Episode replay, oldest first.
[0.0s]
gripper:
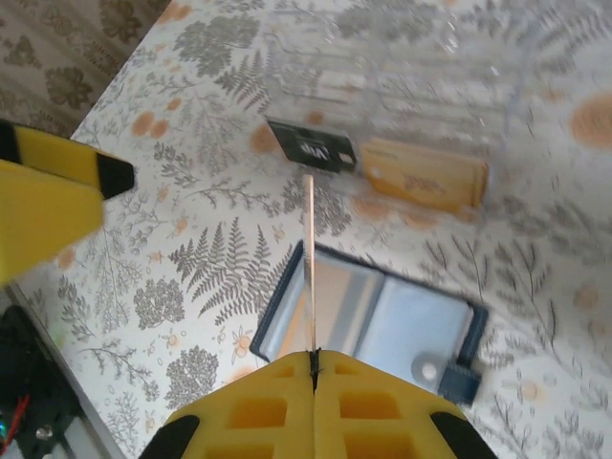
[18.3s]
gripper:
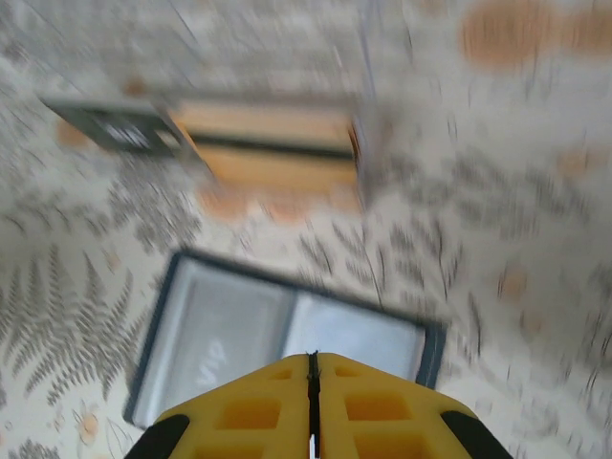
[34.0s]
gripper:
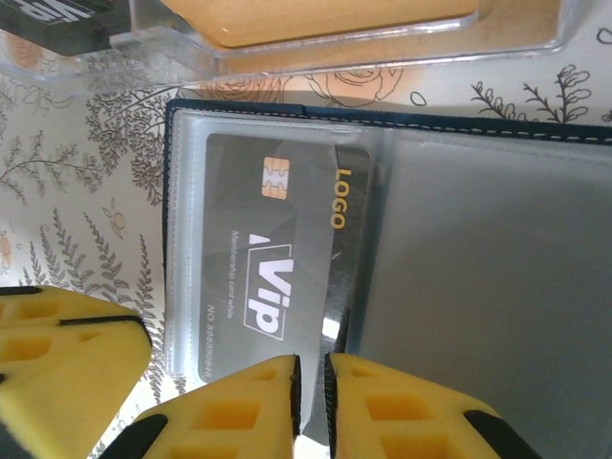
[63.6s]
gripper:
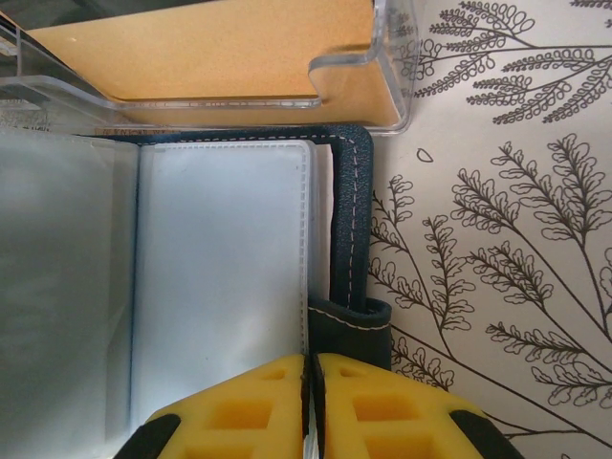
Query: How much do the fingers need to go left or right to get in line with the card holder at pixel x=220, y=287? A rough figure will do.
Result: Left by 1 inch.
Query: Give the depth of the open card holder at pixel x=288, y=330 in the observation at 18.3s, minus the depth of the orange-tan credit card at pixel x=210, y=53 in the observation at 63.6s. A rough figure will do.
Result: 4 inches.
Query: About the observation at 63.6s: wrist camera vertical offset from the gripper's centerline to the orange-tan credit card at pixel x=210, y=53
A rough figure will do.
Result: Up by 3 inches.
